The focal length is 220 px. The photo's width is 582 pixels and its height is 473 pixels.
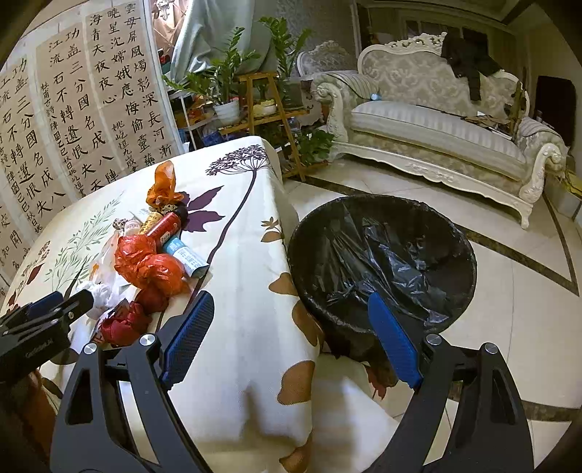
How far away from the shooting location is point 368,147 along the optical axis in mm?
1423

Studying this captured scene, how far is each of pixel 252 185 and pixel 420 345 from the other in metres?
0.266

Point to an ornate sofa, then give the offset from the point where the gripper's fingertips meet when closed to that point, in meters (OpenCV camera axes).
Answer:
[437,127], offset (0.867, -0.675, 0.894)

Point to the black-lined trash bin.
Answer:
(382, 262)

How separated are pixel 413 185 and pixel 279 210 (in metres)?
1.384

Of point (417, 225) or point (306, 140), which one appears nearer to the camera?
point (417, 225)

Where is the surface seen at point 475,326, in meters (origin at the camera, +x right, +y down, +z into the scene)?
(0.720, 0.358, 0.604)

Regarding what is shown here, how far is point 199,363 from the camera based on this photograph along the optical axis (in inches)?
4.97

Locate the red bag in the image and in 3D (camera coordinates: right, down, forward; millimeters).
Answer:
(146,266), at (-119, 25, 154)

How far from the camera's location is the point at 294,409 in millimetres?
101

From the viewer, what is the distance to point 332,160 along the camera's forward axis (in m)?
1.646

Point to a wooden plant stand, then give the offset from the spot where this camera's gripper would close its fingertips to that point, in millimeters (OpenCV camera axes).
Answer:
[250, 104], offset (-225, -748, 938)

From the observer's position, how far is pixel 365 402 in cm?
19.5

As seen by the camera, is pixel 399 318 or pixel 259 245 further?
pixel 259 245

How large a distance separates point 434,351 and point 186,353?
0.095m

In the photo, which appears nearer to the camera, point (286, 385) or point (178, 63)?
point (286, 385)

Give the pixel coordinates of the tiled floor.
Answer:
(509,328)

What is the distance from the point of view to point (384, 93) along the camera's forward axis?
61.37 inches

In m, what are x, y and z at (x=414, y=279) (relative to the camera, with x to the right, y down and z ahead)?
(0.170, 0.062, 0.273)

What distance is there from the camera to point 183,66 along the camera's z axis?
0.928 m

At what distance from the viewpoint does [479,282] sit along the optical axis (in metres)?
0.739

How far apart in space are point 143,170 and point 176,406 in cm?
53.3
